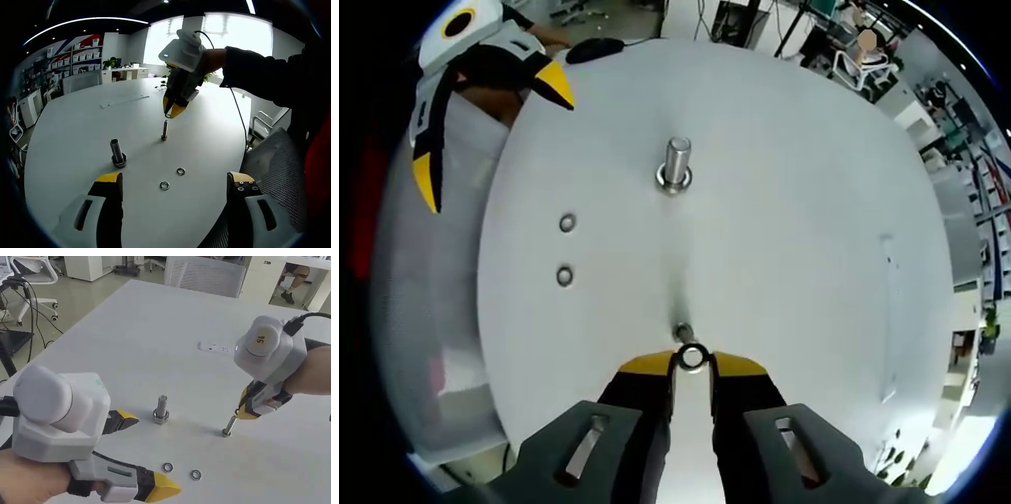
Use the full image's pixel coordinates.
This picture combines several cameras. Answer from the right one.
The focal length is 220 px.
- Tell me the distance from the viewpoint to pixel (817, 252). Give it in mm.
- From the viewpoint of this photo, pixel (817, 252) is 230 mm away.
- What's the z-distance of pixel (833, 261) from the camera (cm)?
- Relative to the camera, pixel (833, 261) sits at a depth of 23.2 cm.
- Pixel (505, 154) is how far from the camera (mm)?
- Pixel (505, 154) sits 204 mm from the camera.
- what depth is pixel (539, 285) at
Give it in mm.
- From the lens, pixel (539, 285) is about 184 mm away.
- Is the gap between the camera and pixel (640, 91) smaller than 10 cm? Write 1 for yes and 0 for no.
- 0
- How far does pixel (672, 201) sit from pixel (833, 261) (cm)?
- Straight-line distance, pixel (833, 261) to pixel (672, 201): 20.6 cm.
